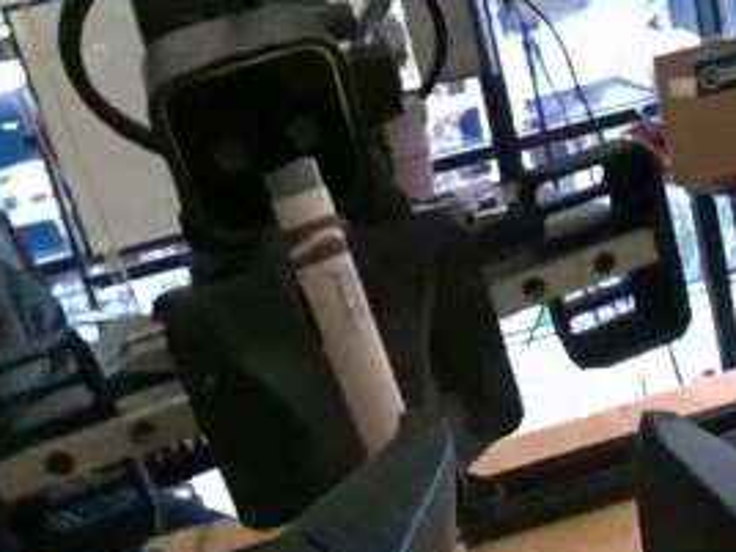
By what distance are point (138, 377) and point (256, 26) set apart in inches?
3.60

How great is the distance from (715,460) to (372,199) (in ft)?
0.527

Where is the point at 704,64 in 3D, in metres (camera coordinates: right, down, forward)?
(0.847, -0.531, 2.160)

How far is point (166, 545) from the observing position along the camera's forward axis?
82.1cm

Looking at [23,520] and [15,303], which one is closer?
[23,520]

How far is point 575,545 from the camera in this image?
627mm

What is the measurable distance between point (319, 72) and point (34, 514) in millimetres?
126

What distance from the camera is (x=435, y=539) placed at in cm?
7.9

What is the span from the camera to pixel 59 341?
0.218 metres

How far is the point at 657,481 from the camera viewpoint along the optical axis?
91mm

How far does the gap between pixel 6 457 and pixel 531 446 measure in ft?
2.034

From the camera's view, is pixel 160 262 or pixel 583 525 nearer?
pixel 583 525

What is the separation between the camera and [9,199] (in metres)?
3.419

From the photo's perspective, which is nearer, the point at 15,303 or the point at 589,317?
the point at 589,317

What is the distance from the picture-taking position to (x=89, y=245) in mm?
3197

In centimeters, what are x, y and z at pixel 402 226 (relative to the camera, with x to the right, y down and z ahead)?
(0.9, -1.2, 21.4)

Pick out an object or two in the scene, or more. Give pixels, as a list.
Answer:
- crayon (325, 297)

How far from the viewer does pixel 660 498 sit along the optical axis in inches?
3.54
